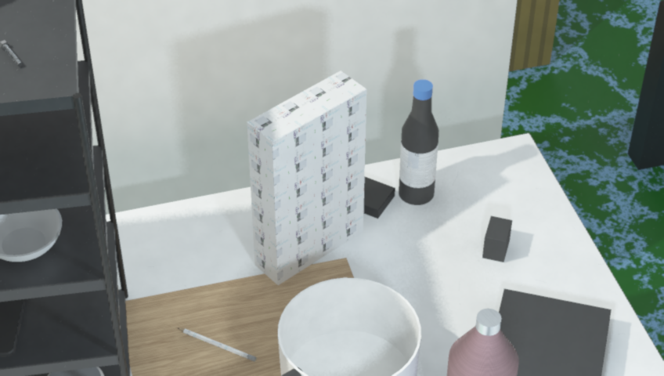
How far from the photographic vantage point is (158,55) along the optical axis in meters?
2.16

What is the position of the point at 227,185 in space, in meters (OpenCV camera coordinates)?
(-0.189, -0.005, 2.399)

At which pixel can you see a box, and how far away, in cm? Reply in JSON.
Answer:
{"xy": [308, 175], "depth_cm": 196.0}

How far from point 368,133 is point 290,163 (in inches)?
20.25

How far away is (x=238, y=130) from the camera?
91.22 inches

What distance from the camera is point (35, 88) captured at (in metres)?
1.45

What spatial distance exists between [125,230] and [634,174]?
160.0 centimetres

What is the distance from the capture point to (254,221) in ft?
6.63

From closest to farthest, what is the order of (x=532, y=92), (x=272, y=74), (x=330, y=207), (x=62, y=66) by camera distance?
(x=62, y=66), (x=330, y=207), (x=272, y=74), (x=532, y=92)

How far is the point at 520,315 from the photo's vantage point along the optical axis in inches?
77.51

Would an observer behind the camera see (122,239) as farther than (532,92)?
No

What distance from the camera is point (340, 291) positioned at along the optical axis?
6.348 ft

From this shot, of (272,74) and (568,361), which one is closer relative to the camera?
(568,361)

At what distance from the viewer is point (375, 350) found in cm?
196.7

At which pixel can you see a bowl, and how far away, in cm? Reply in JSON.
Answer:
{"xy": [28, 234], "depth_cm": 170.0}

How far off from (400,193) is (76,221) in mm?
654

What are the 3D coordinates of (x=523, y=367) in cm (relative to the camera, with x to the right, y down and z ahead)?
(27.4, 25.7, 189.8)

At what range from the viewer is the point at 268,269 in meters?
2.07

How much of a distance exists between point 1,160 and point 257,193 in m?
0.48
